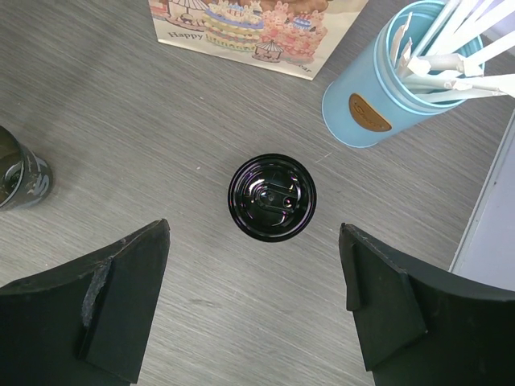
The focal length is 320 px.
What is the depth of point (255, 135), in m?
0.413
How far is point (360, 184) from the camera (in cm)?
43.3
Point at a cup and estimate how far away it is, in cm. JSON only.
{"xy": [368, 106], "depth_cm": 33.3}
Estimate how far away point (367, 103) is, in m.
0.332
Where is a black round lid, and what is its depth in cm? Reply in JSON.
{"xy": [272, 193], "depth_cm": 33.3}
